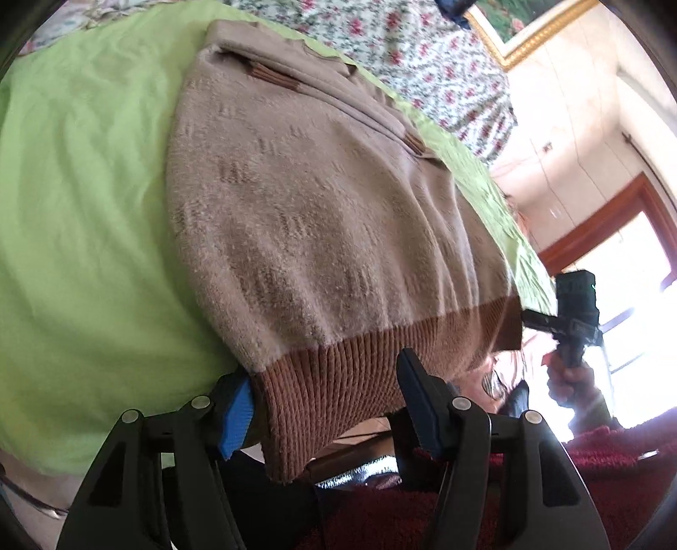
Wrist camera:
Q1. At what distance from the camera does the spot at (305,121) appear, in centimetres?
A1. Looks like 21.5 centimetres.

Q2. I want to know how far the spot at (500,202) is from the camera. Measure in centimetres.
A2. Approximately 77.9 centimetres.

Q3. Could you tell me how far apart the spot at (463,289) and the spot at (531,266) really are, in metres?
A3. I'd say 0.457 metres.

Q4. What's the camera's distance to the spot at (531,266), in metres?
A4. Looks like 0.515 metres.

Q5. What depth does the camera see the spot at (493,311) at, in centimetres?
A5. Approximately 28.3 centimetres.

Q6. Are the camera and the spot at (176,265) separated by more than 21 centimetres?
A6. nope

